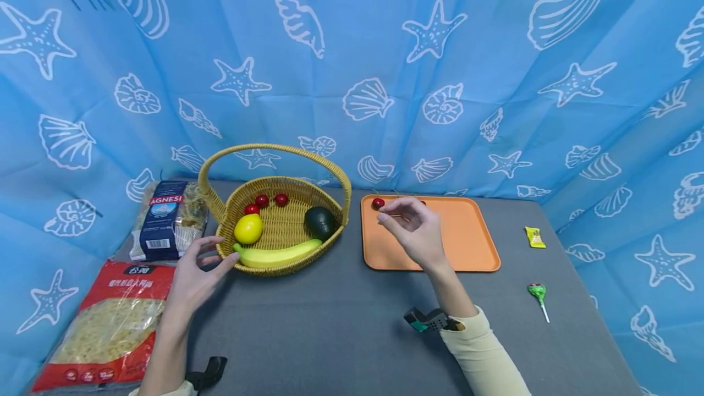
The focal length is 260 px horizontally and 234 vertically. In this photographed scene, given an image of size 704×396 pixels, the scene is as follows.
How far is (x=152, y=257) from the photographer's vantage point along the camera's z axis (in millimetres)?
539

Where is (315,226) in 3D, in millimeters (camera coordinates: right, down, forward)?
(-69, 72, 562)

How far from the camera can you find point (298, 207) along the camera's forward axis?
0.643m

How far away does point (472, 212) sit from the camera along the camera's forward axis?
2.144 feet

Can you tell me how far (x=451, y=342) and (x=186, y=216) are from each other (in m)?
0.568

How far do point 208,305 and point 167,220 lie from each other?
210mm

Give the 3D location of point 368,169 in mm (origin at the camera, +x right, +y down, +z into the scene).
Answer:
(51, -73, 640)

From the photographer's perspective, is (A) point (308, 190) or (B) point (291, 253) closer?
(B) point (291, 253)

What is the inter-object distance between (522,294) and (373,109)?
0.519 meters

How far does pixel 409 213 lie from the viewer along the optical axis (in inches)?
18.01

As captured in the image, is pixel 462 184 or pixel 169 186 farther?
pixel 462 184

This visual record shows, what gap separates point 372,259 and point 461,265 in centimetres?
19.3

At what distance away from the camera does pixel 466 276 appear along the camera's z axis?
21.88 inches

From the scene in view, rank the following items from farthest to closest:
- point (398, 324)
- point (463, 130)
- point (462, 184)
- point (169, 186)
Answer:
point (462, 184) → point (169, 186) → point (463, 130) → point (398, 324)

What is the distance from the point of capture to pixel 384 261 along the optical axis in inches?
22.53

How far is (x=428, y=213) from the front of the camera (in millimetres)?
407

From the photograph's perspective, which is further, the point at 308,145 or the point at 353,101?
the point at 308,145

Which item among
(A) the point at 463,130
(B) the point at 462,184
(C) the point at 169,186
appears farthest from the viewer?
(B) the point at 462,184

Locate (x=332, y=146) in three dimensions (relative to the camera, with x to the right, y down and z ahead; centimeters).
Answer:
(-3.4, -12.7, 59.9)

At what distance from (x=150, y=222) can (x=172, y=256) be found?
3.59 inches

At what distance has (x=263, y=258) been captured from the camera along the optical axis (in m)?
0.511

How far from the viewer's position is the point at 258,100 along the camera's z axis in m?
0.486

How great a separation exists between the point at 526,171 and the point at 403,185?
0.958 feet
